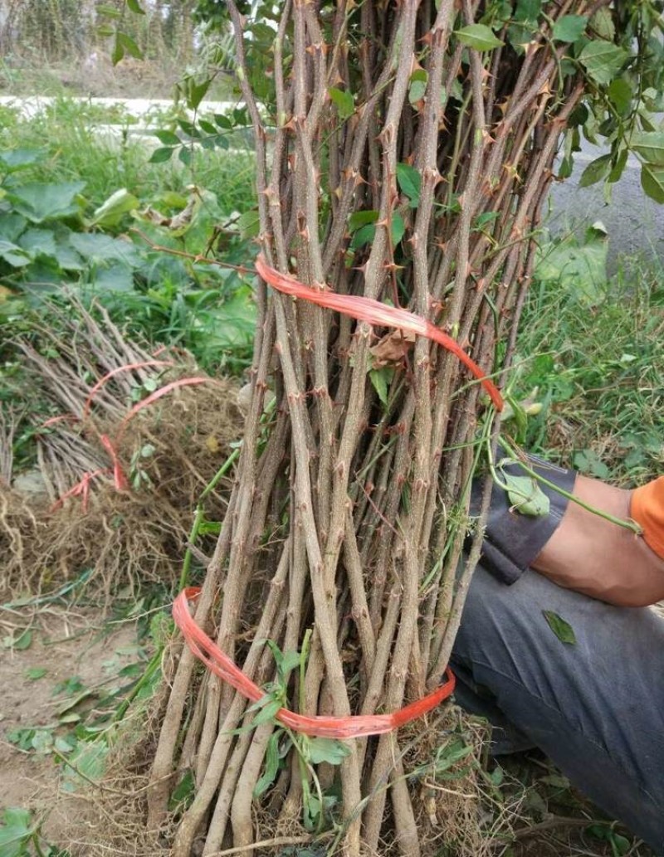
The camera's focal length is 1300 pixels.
true distance the broad green leaf at (46, 200) to the red tie around bundle at (286, 716) (meters):
1.30
the red tie around bundle at (286, 716) distance to camera (meters):
1.21
depth of the broad green leaf at (46, 200) (meters):
2.23
